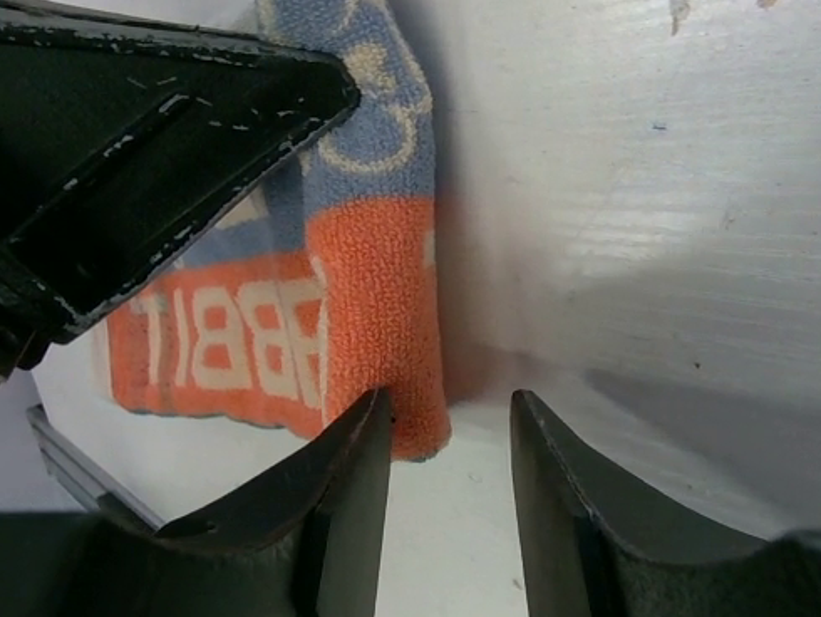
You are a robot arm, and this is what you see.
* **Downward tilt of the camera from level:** 39°
